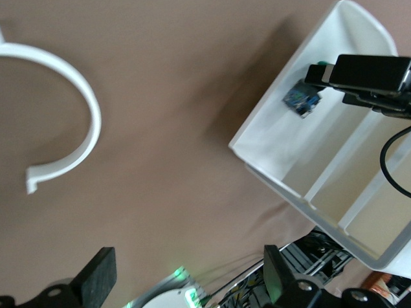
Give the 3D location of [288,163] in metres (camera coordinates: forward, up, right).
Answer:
(0.455, -0.017, 0.151)

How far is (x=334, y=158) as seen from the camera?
0.396 meters

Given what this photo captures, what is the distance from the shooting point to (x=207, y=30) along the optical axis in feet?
1.168

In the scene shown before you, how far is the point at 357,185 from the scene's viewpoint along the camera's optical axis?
37.5 centimetres

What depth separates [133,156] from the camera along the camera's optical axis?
394 millimetres

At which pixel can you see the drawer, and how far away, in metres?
[283,163], 0.452 metres

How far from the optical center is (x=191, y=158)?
45.2 cm

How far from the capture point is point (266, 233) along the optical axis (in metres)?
0.717

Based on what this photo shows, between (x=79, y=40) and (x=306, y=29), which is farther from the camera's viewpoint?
(x=306, y=29)

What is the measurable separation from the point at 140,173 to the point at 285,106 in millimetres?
254

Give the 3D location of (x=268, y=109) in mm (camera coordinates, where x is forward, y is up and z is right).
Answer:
(370, 65, 94)

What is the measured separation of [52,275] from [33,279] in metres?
0.026

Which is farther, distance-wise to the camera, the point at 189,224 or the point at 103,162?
the point at 189,224

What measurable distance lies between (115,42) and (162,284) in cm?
53.0

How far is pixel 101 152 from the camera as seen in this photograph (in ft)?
1.201

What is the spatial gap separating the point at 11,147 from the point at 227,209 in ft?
1.367

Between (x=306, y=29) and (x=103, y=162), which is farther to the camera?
(x=306, y=29)

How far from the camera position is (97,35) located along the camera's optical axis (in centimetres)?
29.6
